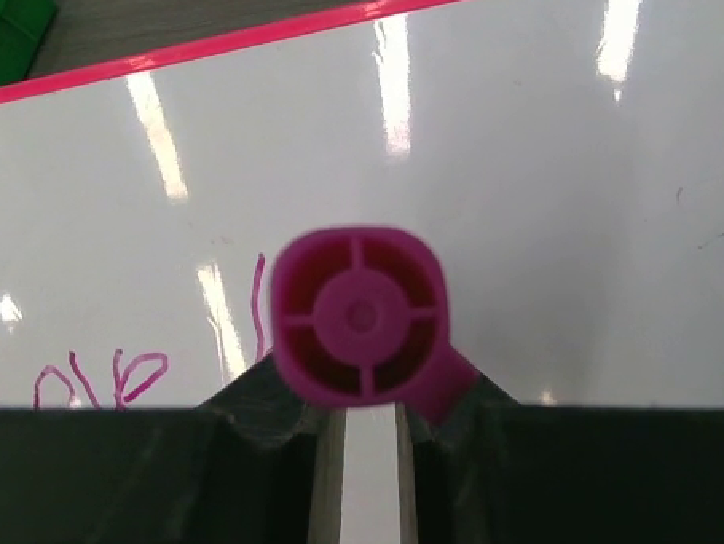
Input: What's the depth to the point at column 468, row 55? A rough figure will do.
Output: 7 inches
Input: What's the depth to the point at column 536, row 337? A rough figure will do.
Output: 7 inches
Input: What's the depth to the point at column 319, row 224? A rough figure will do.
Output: 8 inches
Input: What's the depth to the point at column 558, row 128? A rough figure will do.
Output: 7 inches
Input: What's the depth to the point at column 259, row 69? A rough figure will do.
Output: 8 inches
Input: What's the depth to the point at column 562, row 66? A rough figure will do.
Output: 7 inches
